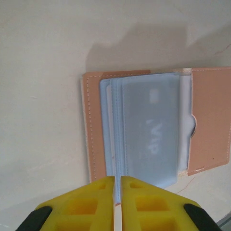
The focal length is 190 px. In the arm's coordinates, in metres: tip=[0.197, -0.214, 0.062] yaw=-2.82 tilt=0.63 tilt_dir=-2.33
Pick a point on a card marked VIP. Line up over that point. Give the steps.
Card marked VIP: pixel (150, 135)
Spot straight below the gripper: (81, 155)
Gap right in the picture ≈ 0.052 m
Gap up in the picture ≈ 0.010 m
Picture right, in the arm's axes = (cos(yaw), sin(yaw)) = (cos(-2.82), sin(-2.82)) = (-0.949, -0.316)
Picture up, in the arm's axes = (-sin(yaw), cos(yaw)) = (0.316, -0.949)
Move = gap right × picture right + gap up × picture up = 0.052 × (-0.949, -0.316) + 0.010 × (0.316, -0.949) = (-0.046, -0.026) m
Goal = tip + move = (0.197, -0.214) + (-0.046, -0.026) = (0.151, -0.240) m
Distance to move = √((-0.046)² + (-0.026)²) = 0.053 m
Lined up before the move (within 0.02 m)? 0.053 ≥ 0.02, so no
